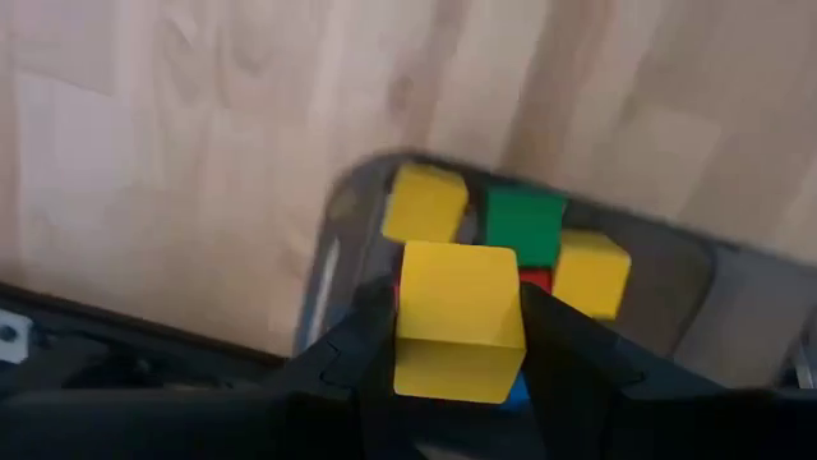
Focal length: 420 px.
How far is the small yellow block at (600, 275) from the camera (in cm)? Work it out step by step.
True size: about 3.2 cm
Edge pixels: (555, 267), (626, 280)
Size in pixels = sqrt((626 - 555)^2 + (280 - 267)^2) = 72 px
Distance from the camera = focal length * true size / size in pixels = 420 * 3.2 / 72 = 18.7 cm
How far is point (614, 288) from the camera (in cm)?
17.9
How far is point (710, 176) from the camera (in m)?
0.20
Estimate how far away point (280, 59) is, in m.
0.19
